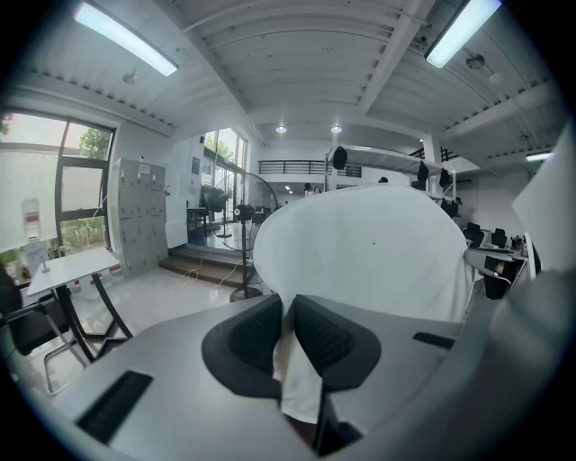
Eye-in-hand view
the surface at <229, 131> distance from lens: 4.9 metres
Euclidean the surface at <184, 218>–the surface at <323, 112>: 3.5 metres
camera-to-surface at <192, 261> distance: 2.3 metres
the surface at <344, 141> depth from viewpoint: 5.6 metres
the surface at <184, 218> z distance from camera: 2.7 metres
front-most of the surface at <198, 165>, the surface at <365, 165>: the surface at <365, 165>
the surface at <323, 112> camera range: 1.9 metres
